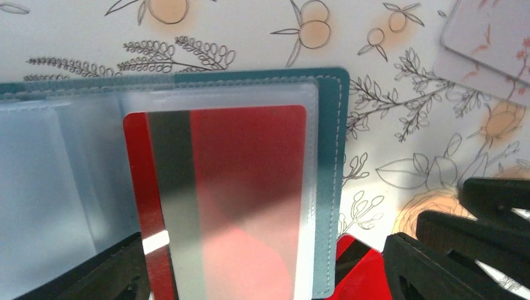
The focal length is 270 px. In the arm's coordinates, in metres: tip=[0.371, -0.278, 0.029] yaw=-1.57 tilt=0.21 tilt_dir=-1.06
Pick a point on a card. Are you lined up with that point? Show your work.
Card: pixel (215, 159)
Spot straight below the gripper: (268, 236)
Error right in the picture: about -0.017 m
Error up in the picture: about 0.033 m
Picture right, in the arm's axes = (cos(yaw), sin(yaw)) = (cos(-1.57), sin(-1.57)) = (0.001, -1.000)
Picture up, in the arm's axes = (-sin(yaw), cos(yaw)) = (1.000, 0.001)
Move = error right * picture right + error up * picture up = -0.017 * (0.001, -1.000) + 0.033 * (1.000, 0.001) = (0.033, 0.017) m
Target = tip + move = (0.371, -0.278) + (0.033, 0.017) = (0.404, -0.261) m
Length of the move = sqrt(0.033^2 + 0.017^2) = 0.037 m
Lined up (within 0.02 m)? 0.037 >= 0.02, so no
